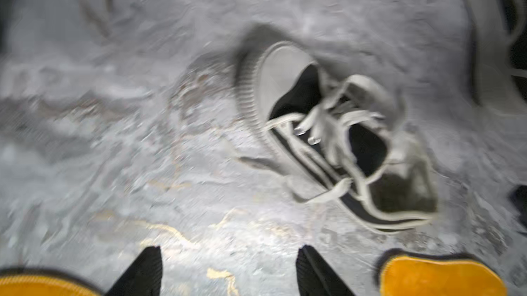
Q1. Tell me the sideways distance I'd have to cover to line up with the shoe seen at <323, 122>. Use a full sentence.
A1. The left/right gap between the gripper fingers and the shoe seen at <323, 122> measures 3.2 in right.

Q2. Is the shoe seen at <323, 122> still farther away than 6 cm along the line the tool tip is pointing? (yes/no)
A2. yes

